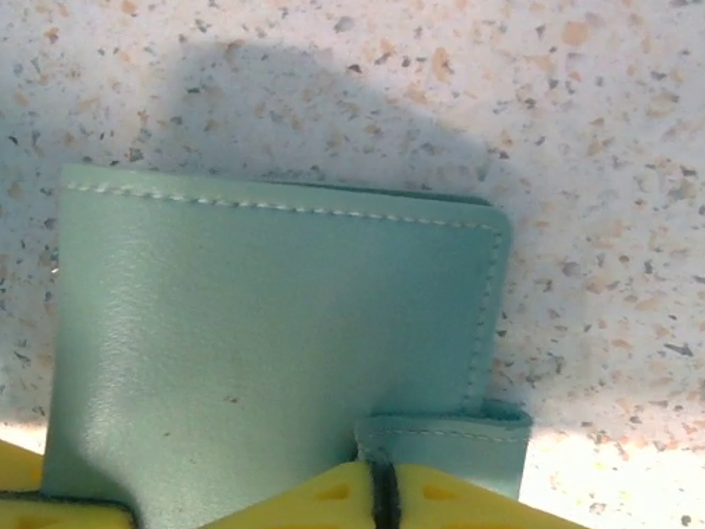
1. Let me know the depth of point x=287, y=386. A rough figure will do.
10 cm
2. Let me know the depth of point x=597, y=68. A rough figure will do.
10 cm
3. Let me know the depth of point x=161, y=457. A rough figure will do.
10 cm
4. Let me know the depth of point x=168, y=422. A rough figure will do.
10 cm
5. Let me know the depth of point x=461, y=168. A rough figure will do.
10 cm
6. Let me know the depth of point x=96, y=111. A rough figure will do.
12 cm
